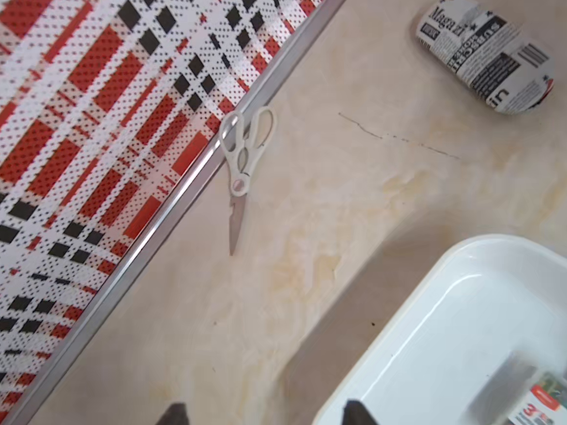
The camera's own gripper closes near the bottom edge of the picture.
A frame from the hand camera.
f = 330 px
In which lateral direction, left or right, does the white storage box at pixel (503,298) sit relative to the gripper?

To center on the white storage box, the arm must translate right.

Along the direction of approach, how far does the white storage box lie ahead of the tips? (Unit: centimeters)

In the gripper's forward direction, the gap from the tips to the white storage box measures 16.9 cm.

